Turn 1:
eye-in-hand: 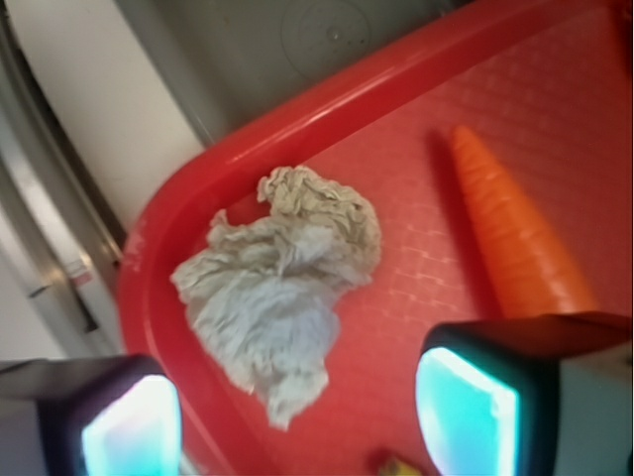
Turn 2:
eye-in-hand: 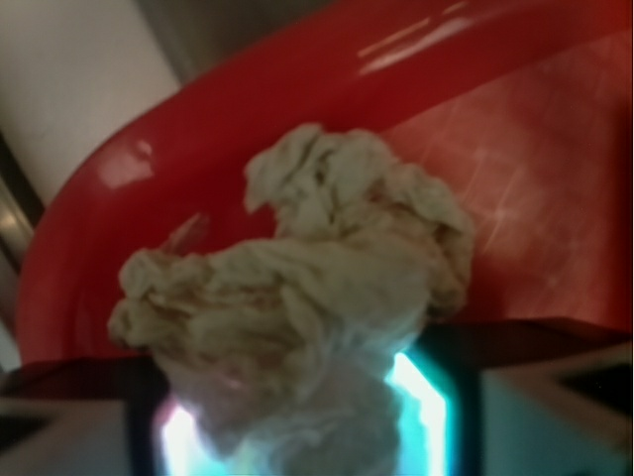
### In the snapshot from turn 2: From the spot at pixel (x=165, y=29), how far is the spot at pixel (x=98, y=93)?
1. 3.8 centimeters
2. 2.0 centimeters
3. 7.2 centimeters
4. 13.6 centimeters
2

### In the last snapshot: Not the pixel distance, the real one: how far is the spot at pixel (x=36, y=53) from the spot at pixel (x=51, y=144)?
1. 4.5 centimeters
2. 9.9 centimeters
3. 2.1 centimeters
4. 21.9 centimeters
3

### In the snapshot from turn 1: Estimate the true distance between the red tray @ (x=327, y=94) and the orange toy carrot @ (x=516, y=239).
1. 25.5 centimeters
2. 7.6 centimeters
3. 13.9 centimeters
2

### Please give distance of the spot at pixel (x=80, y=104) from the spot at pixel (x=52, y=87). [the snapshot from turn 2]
0.8 centimeters

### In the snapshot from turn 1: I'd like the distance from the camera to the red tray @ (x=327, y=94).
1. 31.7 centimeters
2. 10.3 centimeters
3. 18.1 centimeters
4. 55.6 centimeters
2

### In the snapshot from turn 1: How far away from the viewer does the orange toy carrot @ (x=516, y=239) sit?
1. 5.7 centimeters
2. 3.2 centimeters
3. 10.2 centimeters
3

